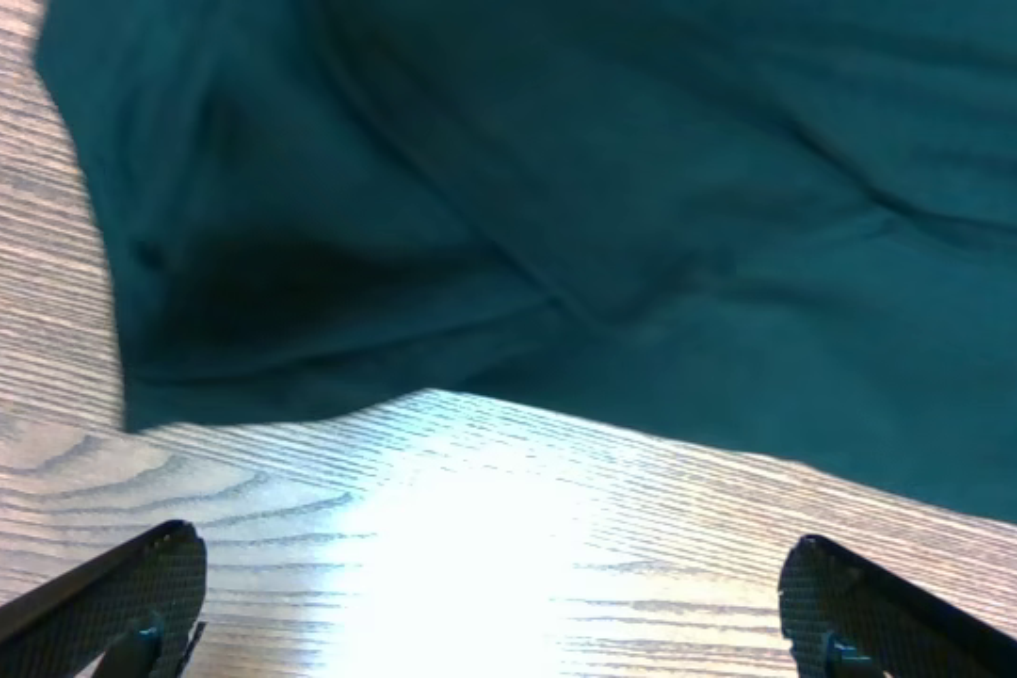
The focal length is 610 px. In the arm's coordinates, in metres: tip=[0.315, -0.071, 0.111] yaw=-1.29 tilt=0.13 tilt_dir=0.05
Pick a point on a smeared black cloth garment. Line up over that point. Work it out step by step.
Smeared black cloth garment: pixel (694, 219)
Going straight down, the gripper lands at: (484, 327)
Gap right in the picture ≈ 0.068 m
Gap up in the picture ≈ 0.037 m
Picture right, in the arm's axes = (cos(yaw), sin(yaw)) = (cos(-1.29), sin(-1.29)) = (0.277, -0.961)
Picture up, in the arm's axes = (-sin(yaw), cos(yaw)) = (0.961, 0.277)
Move = gap right × picture right + gap up × picture up = 0.068 × (0.277, -0.961) + 0.037 × (0.961, 0.277) = (0.054, -0.055) m
New position = tip + move = (0.315, -0.071) + (0.054, -0.055) = (0.369, -0.126) m
Length of the move = √(0.054² + (-0.055)²) = 0.077 m
Lined up already (within 0.02 m)? 0.077 ≥ 0.02, so no
